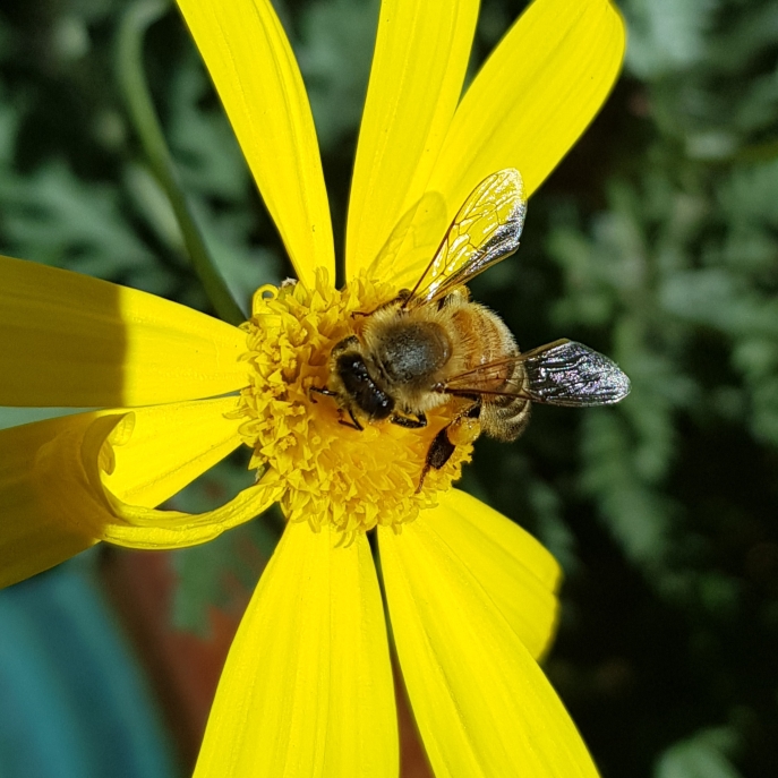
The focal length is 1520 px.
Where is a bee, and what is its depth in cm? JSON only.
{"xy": [461, 343], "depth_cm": 7.2}
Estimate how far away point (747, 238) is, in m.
0.094
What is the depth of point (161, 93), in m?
0.093
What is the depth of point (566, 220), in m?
0.095
